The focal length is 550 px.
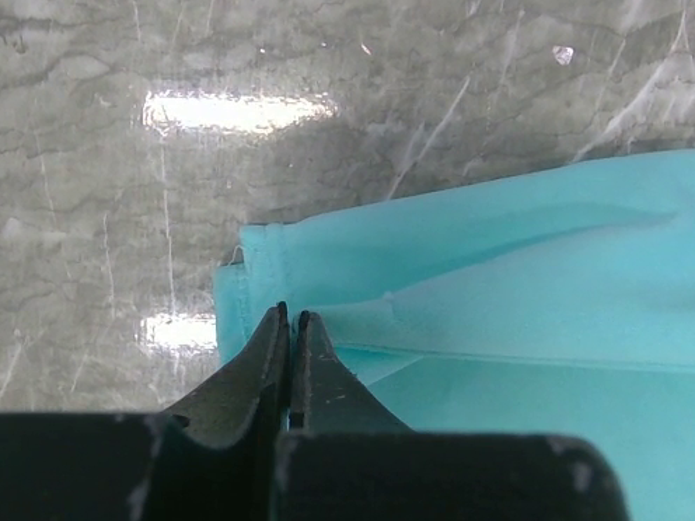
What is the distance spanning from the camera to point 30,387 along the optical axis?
0.204 meters

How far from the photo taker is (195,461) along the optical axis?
0.043 m

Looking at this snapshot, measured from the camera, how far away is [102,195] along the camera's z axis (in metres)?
0.192

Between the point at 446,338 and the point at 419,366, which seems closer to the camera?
the point at 446,338

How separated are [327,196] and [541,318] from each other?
0.086 m

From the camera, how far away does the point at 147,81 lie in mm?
185

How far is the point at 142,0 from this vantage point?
180mm

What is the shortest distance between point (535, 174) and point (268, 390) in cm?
14.0

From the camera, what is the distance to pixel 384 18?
0.186m

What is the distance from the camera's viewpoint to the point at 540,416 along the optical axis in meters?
0.219

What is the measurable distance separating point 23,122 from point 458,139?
153mm

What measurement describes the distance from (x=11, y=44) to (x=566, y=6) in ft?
0.624

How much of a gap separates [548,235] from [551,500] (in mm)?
174

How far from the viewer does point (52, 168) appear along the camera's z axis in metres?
0.189

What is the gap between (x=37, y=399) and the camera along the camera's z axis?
20.5 centimetres

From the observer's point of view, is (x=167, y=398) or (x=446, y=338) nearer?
(x=446, y=338)

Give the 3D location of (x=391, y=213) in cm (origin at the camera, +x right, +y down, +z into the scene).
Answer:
(1.5, -1.6, 19.3)

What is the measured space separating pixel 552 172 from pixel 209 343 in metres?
0.139

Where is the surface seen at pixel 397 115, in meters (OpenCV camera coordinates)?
(0.017, -0.051, 0.193)

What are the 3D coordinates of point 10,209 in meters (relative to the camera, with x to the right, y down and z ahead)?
(-0.122, -0.018, 0.191)
